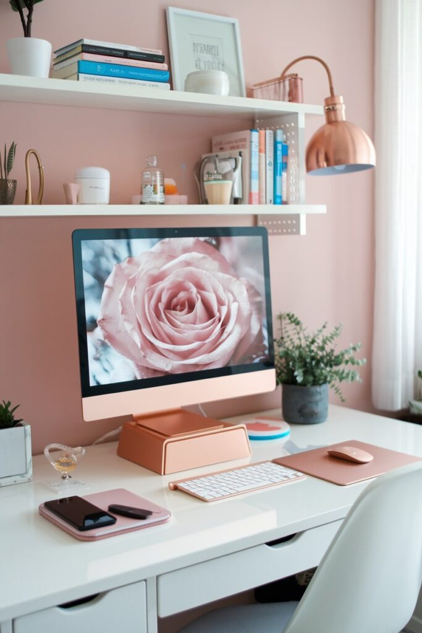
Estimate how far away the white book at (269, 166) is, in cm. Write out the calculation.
Edge pixels: (269, 129), (269, 204)
True size ≈ 21.3 cm
Size in pixels = 204 - 129 = 75 px
Focal length ≈ 710 px
Depth = focal length × true size / size in pixels = 710 × 21.3 / 75 = 201.6 cm
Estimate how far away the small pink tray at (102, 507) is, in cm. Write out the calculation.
Edge pixels: (39, 506), (170, 517)
True size ≈ 25.1 cm
Size in pixels = √((170 - 39)² + (517 - 506)²) = 131 px
Depth = focal length × true size / size in pixels = 710 × 25.1 / 131 = 136.0 cm
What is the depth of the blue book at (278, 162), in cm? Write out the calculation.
Edge pixels: (279, 129), (277, 204)
True size ≈ 21.4 cm
Size in pixels = √((279 - 277)² + (204 - 129)²) = 75 px
Depth = focal length × true size / size in pixels = 710 × 21.4 / 75 = 202.6 cm
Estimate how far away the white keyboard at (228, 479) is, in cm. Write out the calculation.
Edge pixels: (169, 486), (304, 475)
True size ≈ 29.9 cm
Size in pixels = √((304 - 169)² + (486 - 475)²) = 135 px
Depth = focal length × true size / size in pixels = 710 × 29.9 / 135 = 157.3 cm
